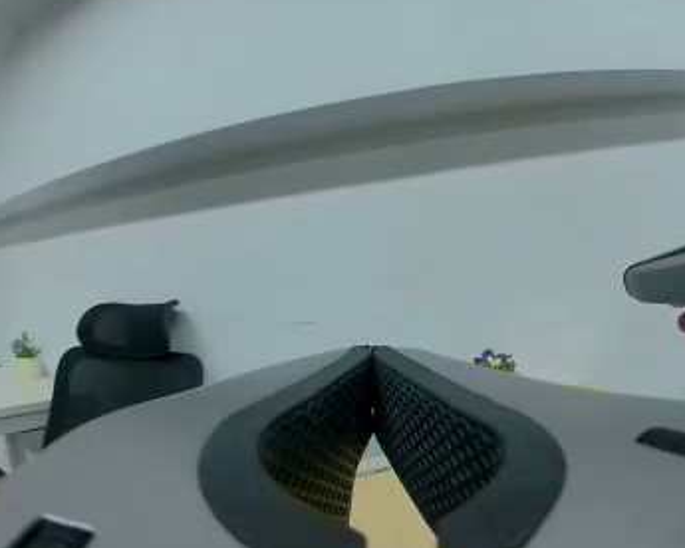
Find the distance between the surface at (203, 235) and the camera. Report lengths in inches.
34.0 in
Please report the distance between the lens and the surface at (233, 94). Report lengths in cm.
69.3 cm
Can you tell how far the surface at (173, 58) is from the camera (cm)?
76.7 cm
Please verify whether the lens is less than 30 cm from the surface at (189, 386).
no
